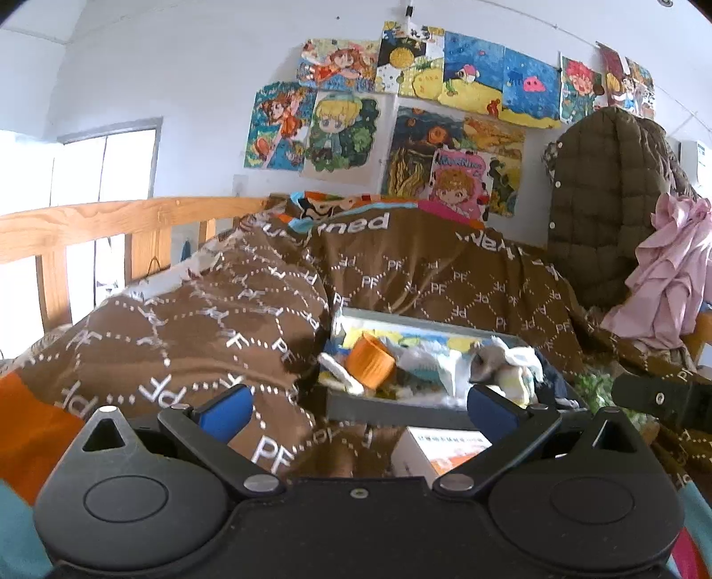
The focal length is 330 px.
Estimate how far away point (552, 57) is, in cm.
95.3
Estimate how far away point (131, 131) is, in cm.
118.1
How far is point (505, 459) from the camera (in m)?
0.067
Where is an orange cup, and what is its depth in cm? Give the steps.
Position in the image: (369, 362)
Opposite edges: (353, 347), (388, 376)
Size in pixels = √((388 − 353)² + (376 − 347)²) = 45 px
Real size ≈ 4.9 cm
Depth = focal length × real size / size in pixels = 330 × 4.9 / 45 = 35.9 cm
